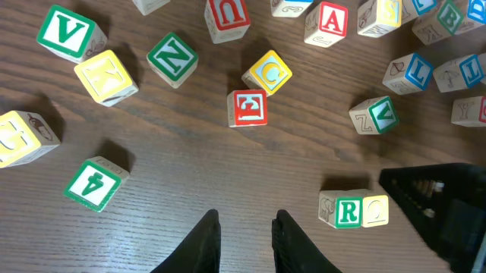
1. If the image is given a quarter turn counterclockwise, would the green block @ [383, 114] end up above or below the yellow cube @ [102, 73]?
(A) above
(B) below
(A) above
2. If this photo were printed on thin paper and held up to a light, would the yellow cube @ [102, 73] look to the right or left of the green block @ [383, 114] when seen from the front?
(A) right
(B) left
(B) left
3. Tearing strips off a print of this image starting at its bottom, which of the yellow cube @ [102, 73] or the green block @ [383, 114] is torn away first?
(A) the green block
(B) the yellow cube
(A) the green block
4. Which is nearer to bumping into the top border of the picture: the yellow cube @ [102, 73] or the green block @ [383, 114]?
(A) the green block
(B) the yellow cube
(B) the yellow cube
